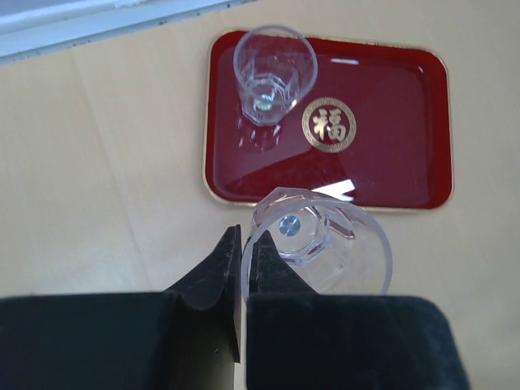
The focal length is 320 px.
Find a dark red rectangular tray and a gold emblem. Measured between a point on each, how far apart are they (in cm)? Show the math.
Dark red rectangular tray: at (388, 89), depth ~ 32.4 cm
Gold emblem: at (327, 115), depth ~ 31.3 cm
Offset in the image plane ~ 7.2 cm
Depth offset = 32.4 - 31.3 = 1.1 cm
Total distance = sqrt(offset in the image plane**2 + depth offset**2) = sqrt(7.2**2 + 1.1**2) = 7.3 cm
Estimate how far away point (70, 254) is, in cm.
27.0
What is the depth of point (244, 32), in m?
0.297
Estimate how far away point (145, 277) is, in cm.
27.6
